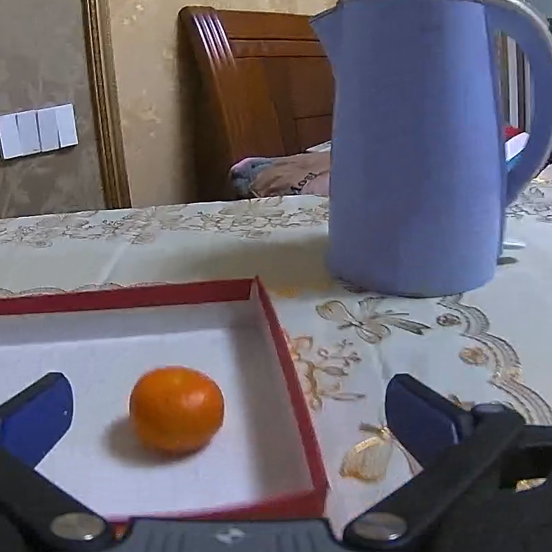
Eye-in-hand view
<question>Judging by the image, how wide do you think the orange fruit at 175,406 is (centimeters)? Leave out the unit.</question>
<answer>4.4</answer>
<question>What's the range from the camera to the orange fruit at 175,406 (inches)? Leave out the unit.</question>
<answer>8.8</answer>
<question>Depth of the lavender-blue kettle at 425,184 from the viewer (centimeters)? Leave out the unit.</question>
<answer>35.3</answer>
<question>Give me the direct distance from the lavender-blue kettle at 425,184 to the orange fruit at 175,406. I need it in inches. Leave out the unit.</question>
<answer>9.5</answer>
